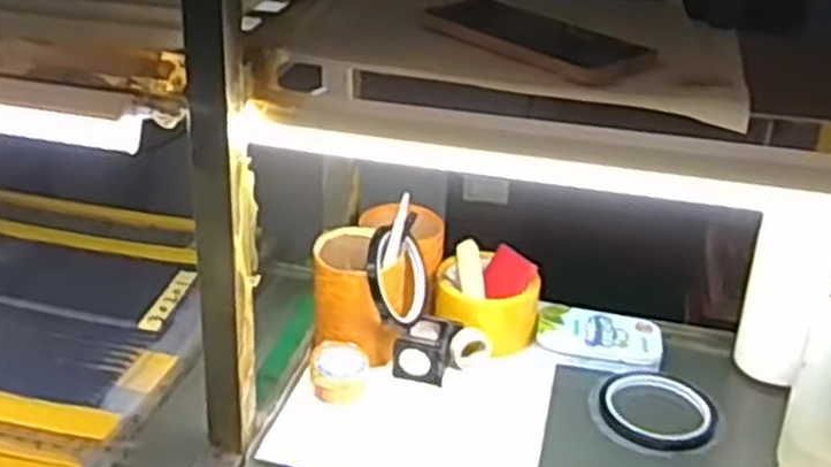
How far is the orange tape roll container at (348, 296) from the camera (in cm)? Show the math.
Edge pixels: (371, 228), (371, 367)
Physical size ≈ 12.5 cm
Size in the image = 367 - 228 = 139 px
Focal length ≈ 920 px
Depth = focal length * physical size / size in the image = 920 * 12.5 / 139 = 82.7 cm
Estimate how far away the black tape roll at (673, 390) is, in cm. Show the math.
Edge pixels: (597, 392), (715, 431)
Physical size ≈ 10.3 cm
Size in the image = sqrt((715 - 597)^2 + (431 - 392)^2) = 124 px
Depth = focal length * physical size / size in the image = 920 * 10.3 / 124 = 76.4 cm
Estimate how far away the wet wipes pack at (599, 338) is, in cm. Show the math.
Edge pixels: (535, 330), (663, 351)
Physical size ≈ 12.0 cm
Size in the image = sqrt((663 - 535)^2 + (351 - 330)^2) = 130 px
Depth = focal length * physical size / size in the image = 920 * 12.0 / 130 = 84.9 cm
